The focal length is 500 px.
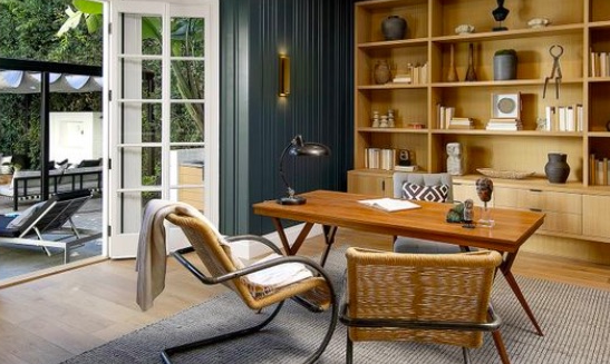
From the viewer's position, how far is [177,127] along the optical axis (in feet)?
15.2

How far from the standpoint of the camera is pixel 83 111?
8890 millimetres

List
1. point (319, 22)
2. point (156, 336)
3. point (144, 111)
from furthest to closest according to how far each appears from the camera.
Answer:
1. point (319, 22)
2. point (144, 111)
3. point (156, 336)

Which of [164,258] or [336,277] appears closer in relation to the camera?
[164,258]

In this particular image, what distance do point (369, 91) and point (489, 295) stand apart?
423 centimetres

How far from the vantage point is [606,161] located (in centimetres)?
434

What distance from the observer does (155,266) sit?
2417 mm

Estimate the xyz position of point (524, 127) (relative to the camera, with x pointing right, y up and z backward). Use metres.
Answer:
(2.18, 0.54, -4.88)

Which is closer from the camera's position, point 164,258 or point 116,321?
point 164,258

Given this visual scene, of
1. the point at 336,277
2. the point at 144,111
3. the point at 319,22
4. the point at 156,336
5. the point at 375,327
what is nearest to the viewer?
the point at 375,327

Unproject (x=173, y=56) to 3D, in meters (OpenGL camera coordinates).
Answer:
(-1.19, 1.15, -4.58)

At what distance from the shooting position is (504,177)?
4767mm

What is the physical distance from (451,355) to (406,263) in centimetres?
109

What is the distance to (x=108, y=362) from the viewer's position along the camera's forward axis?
2.63 metres

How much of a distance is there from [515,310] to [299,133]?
9.07 ft

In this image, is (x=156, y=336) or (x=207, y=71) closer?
(x=156, y=336)

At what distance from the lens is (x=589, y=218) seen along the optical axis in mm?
4112

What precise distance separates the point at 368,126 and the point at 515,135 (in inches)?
66.0

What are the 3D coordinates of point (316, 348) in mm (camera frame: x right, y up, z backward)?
(63, -893, -2738)

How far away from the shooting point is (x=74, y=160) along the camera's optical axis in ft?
29.1

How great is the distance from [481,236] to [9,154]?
807cm

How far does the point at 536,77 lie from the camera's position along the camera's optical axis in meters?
4.78

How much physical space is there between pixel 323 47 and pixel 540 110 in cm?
234
